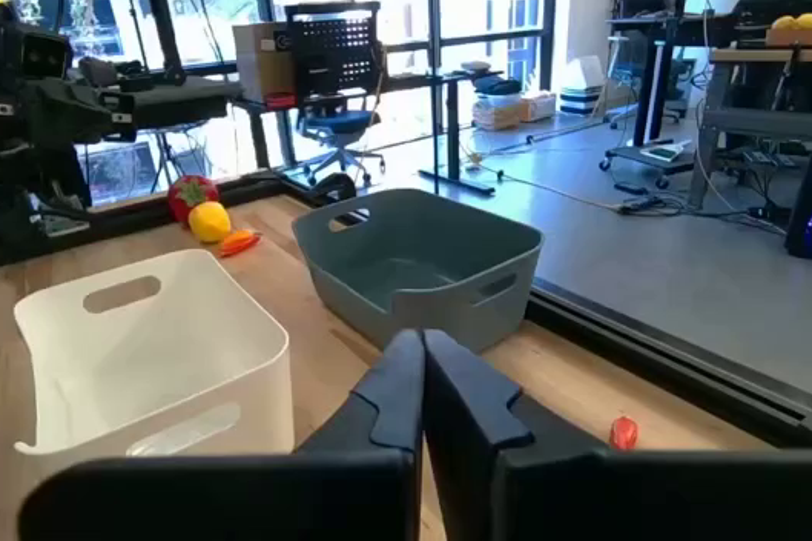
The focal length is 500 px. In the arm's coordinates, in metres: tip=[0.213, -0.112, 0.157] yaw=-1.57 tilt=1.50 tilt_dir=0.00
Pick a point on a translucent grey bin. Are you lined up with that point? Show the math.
Translucent grey bin: at (427, 266)
Where the gripper would land if lowered vertically: below the image
Error right in the image: about 0.028 m
Error up in the image: about 0.362 m
Image right, in the arm's axes = (cos(yaw), sin(yaw)) = (cos(-1.57), sin(-1.57)) = (0.001, -1.000)
Image up, in the arm's axes = (-sin(yaw), cos(yaw)) = (1.000, 0.001)
Move = error right * image right + error up * image up = 0.028 * (0.001, -1.000) + 0.362 * (1.000, 0.001) = (0.362, -0.028) m
Target = tip + move = (0.213, -0.112) + (0.362, -0.028) = (0.575, -0.140) m
Length of the move = sqrt(0.362^2 + (-0.028)^2) = 0.363 m
Lined up (within 0.02 m)? 0.363 >= 0.02, so no
